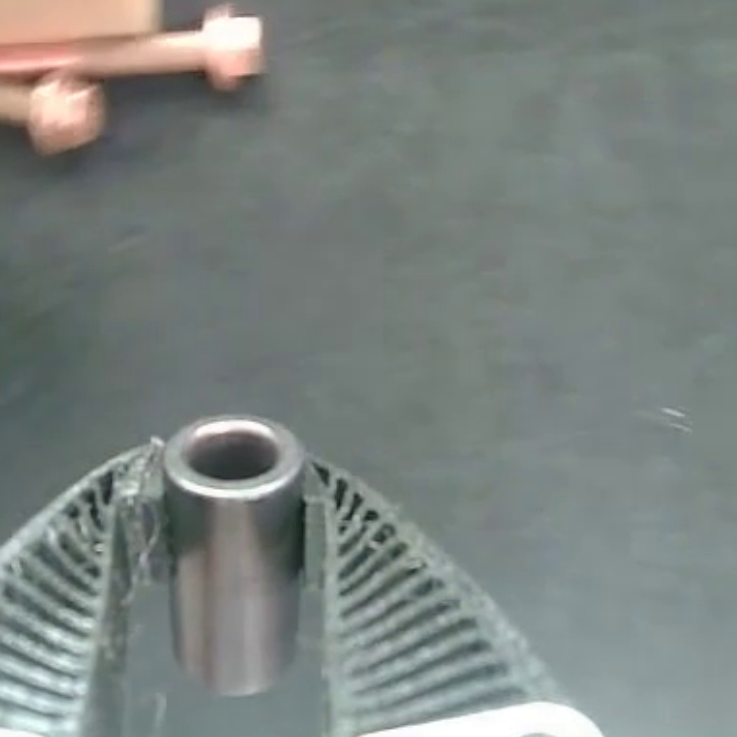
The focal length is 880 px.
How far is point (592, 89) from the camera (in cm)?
23.1
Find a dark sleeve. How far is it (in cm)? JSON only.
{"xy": [235, 565], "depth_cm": 12.0}
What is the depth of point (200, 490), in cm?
11.6
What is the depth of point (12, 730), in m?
0.081
